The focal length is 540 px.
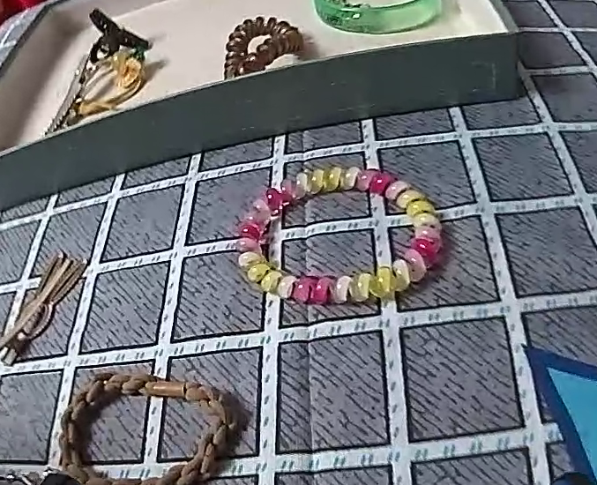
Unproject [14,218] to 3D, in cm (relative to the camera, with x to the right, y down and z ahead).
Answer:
(-14.6, -1.7, 25.4)

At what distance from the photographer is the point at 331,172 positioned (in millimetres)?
208

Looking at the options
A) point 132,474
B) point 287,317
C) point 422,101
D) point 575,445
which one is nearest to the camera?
point 575,445

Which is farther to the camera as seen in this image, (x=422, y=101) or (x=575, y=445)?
(x=422, y=101)

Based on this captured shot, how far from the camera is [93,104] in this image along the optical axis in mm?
284

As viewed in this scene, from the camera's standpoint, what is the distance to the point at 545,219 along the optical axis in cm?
18.2

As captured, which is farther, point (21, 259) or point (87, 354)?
point (21, 259)

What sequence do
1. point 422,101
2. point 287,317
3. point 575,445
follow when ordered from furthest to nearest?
point 422,101
point 287,317
point 575,445

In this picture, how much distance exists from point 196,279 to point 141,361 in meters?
0.037

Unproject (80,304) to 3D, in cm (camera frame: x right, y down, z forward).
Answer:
(-8.7, 2.3, 20.4)

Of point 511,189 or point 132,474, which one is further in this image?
point 511,189

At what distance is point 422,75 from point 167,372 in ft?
0.507

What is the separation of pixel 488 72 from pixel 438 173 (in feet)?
0.179

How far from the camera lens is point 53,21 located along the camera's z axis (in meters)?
0.375

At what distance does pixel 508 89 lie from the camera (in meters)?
0.222

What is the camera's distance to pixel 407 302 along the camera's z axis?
17.2 cm

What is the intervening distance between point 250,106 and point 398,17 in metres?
0.104

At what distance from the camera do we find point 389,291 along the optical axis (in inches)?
6.77

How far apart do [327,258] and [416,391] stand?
58 millimetres

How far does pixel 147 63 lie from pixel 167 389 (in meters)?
0.219

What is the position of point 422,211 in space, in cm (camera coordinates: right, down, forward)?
(4.3, -1.2, 18.8)

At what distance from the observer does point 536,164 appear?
0.653 feet

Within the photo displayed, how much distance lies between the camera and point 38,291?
21.4 centimetres
